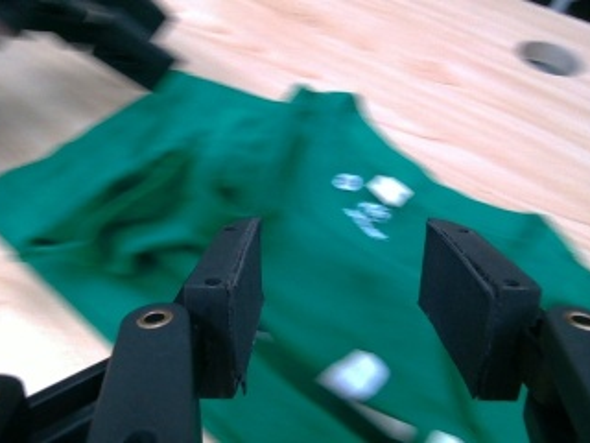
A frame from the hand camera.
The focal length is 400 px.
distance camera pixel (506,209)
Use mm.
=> 214
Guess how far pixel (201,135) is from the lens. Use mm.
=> 231
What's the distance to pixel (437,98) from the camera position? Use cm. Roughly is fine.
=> 27
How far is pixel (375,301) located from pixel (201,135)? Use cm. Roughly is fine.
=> 13
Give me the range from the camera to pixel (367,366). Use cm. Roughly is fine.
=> 16
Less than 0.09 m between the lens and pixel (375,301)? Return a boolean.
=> False
